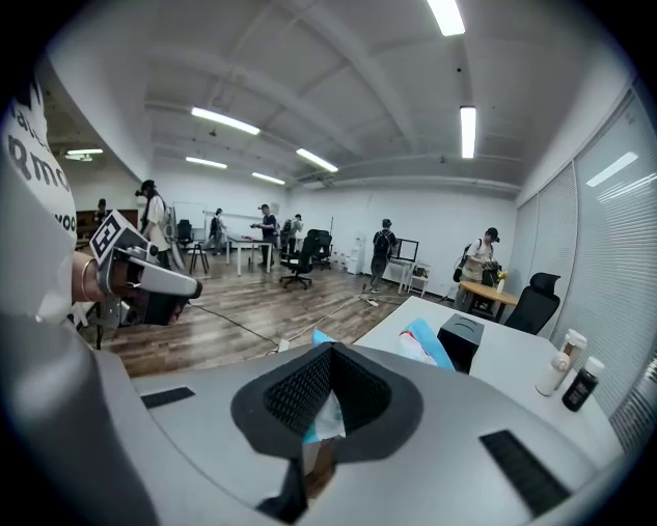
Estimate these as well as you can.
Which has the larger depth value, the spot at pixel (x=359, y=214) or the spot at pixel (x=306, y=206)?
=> The spot at pixel (x=306, y=206)
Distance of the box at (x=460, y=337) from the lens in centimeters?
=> 41 cm
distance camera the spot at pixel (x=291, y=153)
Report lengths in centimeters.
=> 407 cm
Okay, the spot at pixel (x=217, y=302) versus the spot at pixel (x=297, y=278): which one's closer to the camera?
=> The spot at pixel (x=217, y=302)
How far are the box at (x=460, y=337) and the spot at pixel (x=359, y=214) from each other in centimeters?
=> 460 cm
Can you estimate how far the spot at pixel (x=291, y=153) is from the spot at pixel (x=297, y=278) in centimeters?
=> 375 cm
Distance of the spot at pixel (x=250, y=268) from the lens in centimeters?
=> 365 cm
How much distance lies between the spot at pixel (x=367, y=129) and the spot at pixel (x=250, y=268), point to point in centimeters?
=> 431 cm
